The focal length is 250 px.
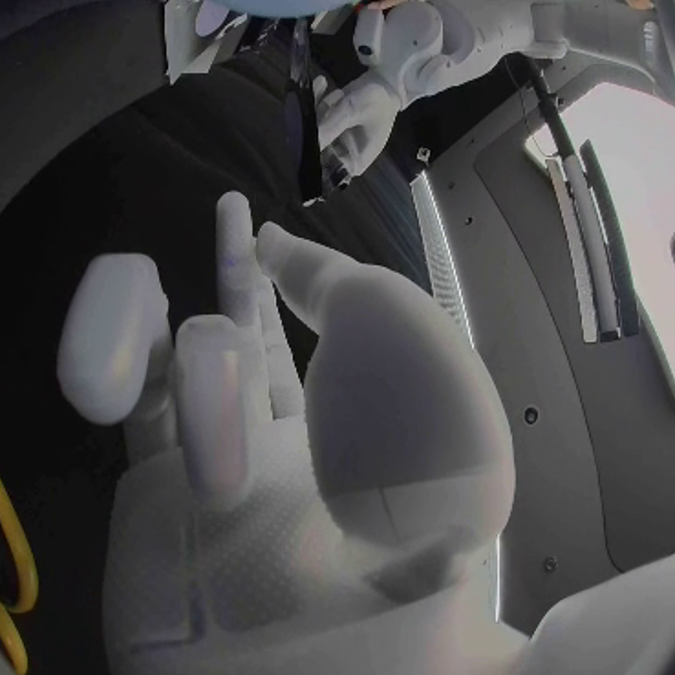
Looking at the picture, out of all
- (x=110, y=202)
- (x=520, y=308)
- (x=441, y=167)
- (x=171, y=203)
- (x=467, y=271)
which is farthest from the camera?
(x=441, y=167)

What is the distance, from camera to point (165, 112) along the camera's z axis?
547 mm

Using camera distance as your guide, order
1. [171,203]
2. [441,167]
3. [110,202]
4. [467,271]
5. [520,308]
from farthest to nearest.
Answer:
[441,167], [467,271], [520,308], [171,203], [110,202]

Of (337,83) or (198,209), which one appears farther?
(337,83)

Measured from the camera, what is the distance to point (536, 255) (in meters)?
1.248

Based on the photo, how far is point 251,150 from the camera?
2.663ft

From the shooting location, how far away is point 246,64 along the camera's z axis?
96.2cm

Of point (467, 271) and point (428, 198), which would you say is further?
point (428, 198)

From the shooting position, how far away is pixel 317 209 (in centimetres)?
103.1

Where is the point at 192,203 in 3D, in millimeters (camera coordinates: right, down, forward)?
(-410, -299, 575)

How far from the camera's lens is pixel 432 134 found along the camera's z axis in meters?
2.208

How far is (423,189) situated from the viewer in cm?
244.8

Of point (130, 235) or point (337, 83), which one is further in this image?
point (337, 83)

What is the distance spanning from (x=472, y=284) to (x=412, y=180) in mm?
1580

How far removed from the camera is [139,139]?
18.40 inches

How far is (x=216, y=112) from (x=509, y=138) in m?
2.295

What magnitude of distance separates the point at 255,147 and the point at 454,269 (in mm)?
1632

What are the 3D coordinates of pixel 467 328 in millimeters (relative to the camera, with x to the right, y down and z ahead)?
(897, -35, 1571)

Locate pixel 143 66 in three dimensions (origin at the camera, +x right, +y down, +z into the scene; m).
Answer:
(-0.237, -0.264, 0.162)

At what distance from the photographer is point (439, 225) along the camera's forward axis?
2.099 meters

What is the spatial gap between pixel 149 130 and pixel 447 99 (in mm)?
2644

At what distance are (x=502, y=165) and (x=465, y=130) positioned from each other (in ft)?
2.530

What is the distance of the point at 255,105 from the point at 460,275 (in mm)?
1682
